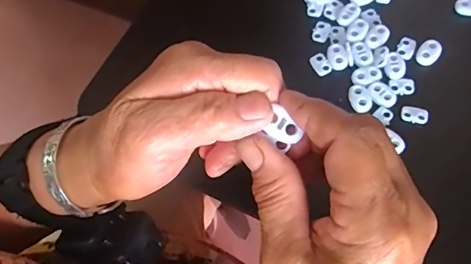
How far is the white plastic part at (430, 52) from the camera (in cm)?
33.1
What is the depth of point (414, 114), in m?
0.313
